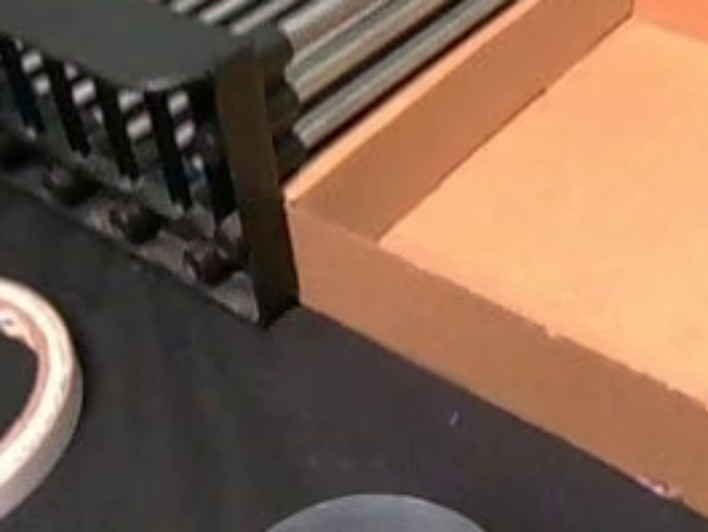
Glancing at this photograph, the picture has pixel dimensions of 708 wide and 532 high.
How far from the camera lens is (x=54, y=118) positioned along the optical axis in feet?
1.150

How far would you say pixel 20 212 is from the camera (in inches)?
13.80

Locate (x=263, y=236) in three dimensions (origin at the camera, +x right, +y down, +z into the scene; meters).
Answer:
(-0.023, -0.008, 0.281)

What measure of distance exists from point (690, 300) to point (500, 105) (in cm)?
9.8

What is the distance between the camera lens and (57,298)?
0.319m

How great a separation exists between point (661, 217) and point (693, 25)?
0.369 ft

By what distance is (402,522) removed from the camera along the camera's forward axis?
187 millimetres

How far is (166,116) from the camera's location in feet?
0.930

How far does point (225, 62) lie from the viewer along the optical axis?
0.801 ft

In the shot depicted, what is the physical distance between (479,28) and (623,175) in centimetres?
6.8

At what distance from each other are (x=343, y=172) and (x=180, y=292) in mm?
62

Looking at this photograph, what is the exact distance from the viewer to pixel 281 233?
286 mm

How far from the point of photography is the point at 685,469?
0.235 meters

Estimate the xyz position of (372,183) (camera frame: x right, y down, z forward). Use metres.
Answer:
(0.006, -0.024, 0.307)

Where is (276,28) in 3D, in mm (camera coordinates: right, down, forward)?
(-19, -59, 266)

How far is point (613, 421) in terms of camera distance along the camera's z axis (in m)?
0.243

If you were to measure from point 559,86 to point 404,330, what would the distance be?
14.2 centimetres

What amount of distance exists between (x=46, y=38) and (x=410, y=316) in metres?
0.110
